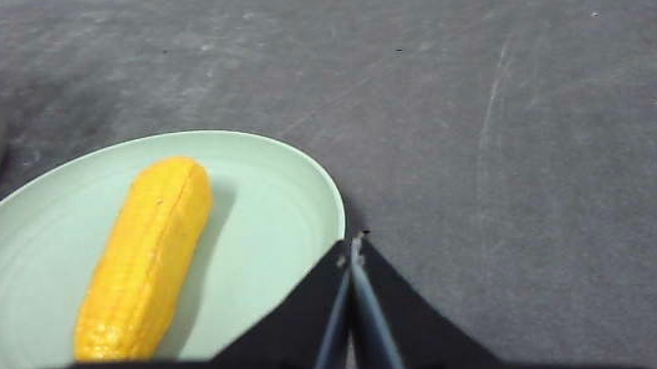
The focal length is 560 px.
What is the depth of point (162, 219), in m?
0.28
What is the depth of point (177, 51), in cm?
54.5
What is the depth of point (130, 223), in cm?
27.3
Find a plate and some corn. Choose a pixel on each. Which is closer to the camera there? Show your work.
Plate: at (20, 270), depth ≈ 29.8 cm
Corn: at (127, 308), depth ≈ 23.3 cm
Depths: 23.3 < 29.8
Closer to the camera: corn
